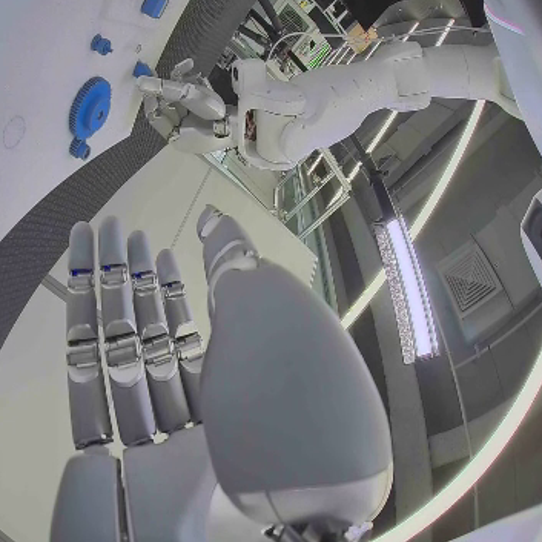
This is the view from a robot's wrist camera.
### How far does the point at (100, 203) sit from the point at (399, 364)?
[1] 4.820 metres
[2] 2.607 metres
[2] 2.607 metres

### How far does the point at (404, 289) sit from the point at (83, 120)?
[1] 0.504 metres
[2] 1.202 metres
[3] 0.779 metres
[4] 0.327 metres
[3] 0.779 metres

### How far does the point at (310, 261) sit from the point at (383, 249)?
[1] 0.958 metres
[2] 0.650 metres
[1] 0.958 metres

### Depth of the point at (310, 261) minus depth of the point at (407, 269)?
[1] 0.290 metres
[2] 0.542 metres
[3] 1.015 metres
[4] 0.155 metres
[3] 1.015 metres

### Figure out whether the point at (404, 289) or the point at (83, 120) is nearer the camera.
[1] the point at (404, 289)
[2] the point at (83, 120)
[2] the point at (83, 120)

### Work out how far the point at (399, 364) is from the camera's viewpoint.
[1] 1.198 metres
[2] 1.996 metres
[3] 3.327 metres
[2] 1.996 metres

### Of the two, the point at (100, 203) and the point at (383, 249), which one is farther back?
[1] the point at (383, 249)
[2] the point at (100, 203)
[1] the point at (383, 249)

